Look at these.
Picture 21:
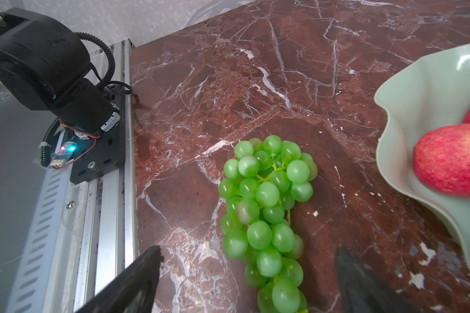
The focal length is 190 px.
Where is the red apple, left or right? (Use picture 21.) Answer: Right.
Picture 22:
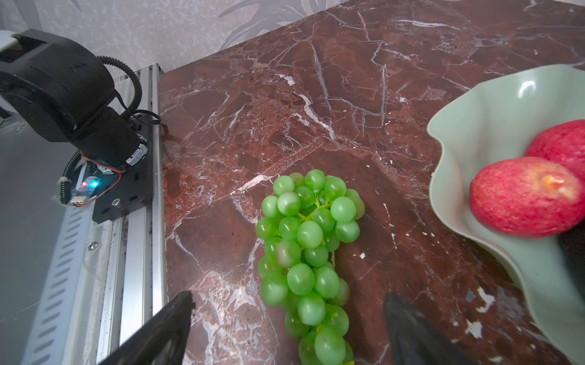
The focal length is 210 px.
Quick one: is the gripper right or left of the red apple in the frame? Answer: Left.
